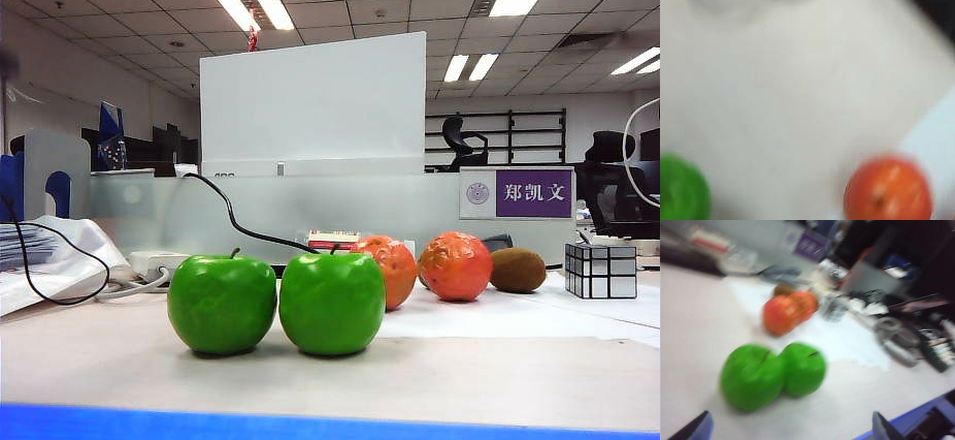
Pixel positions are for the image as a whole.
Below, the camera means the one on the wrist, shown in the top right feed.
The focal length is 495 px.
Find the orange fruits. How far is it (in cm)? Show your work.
Position in the image: (887, 199)
Edge pixels: (844, 202), (932, 202)
Apparent size = 932 - 844 = 88 px
Actual size ≈ 7.2 cm
Depth = focal length × actual size / apparent size = 495 × 7.2 / 88 = 40.5 cm
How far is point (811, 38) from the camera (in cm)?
50.5
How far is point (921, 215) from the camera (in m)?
0.392
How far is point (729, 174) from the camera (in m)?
0.432
